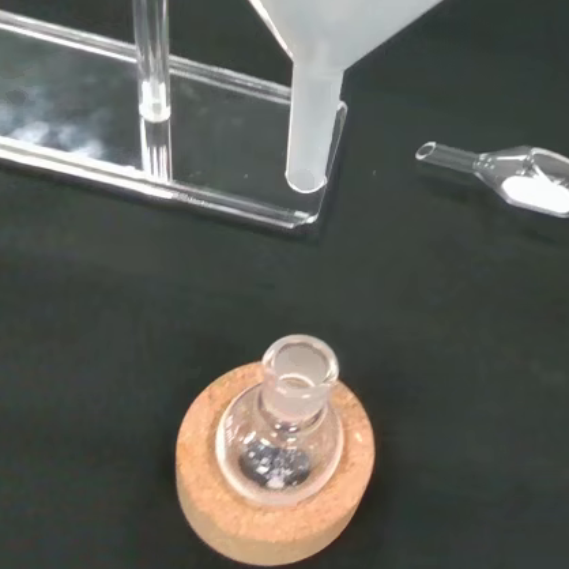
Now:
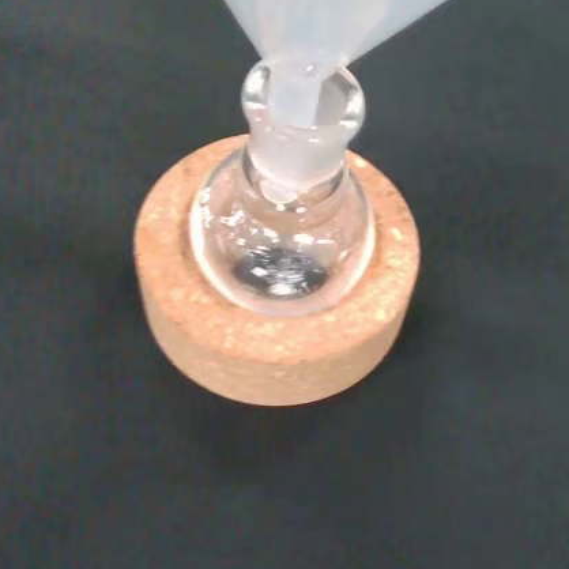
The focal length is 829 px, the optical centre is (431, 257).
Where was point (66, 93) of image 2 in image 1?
[114, 319]
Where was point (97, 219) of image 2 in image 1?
[140, 422]
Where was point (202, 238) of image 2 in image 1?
[224, 451]
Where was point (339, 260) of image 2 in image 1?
[319, 463]
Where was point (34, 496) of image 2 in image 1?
out of view
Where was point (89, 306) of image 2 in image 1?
[137, 492]
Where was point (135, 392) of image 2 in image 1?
[172, 558]
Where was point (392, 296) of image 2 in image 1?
[355, 486]
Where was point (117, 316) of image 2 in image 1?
[157, 499]
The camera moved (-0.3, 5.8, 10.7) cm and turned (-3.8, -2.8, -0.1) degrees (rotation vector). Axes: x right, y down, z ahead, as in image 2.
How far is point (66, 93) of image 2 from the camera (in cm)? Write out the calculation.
In image 1: (114, 319)
Lens distortion: small
Without the rotation = (114, 319) rotated by (3.8, 2.8, 0.1) degrees = (160, 263)
Shift in y = 263 − 93 = 170 px
Pixels from centre = 263 − 257 = 6 px
Depth = (focal length × move down − pixels from centre × move ahead) ÷ shift = (829 × 5.8 − 6 × 10.7) ÷ 170 = (4808.2 − 64.2) ÷ 170 = 4744 ÷ 170 = 27.9 cm
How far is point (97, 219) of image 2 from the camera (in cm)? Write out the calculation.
In image 1: (140, 422)
Lens distortion: small
Without the rotation = (140, 422) rotated by (3.8, 2.8, 0.1) degrees = (187, 363)
Shift in y = 363 − 219 = 144 px
Pixels from centre = 363 − 257 = 106 px
Depth = (focal length × move down − pixels from centre × move ahead) ÷ shift = (829 × 5.8 − 106 × 10.7) ÷ 144 = (4808.2 − 1134.2) ÷ 144 = 3674 ÷ 144 = 25.5 cm
